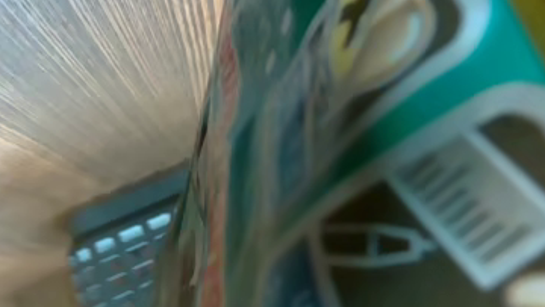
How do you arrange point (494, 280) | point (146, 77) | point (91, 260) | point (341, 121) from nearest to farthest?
point (494, 280) → point (341, 121) → point (146, 77) → point (91, 260)

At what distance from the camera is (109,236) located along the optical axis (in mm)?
554

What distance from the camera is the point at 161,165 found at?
1.797 ft

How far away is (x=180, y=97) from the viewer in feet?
1.281

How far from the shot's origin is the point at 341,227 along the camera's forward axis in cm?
6.6

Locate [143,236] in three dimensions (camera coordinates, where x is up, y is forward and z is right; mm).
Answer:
(-97, 557, -151)

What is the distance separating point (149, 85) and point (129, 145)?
0.111m

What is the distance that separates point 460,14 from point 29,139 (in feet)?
1.096

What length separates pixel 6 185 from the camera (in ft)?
1.285

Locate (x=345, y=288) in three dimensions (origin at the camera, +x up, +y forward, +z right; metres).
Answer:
(-0.017, 0.062, 0.009)

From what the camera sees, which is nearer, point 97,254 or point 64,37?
point 64,37

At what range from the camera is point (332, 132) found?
0.076 meters

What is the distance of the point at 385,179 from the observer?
64mm

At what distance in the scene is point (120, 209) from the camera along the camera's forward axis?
56.9 cm

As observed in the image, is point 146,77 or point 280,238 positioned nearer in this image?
point 280,238

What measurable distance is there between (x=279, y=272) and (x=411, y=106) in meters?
0.030

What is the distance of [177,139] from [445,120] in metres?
0.443

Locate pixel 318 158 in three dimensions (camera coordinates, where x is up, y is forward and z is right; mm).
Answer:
(-1, 76, 7)

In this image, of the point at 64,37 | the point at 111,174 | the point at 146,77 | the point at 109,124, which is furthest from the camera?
the point at 111,174

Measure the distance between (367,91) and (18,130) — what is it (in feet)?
1.000

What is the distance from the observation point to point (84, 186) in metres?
0.491

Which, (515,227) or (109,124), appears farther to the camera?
(109,124)
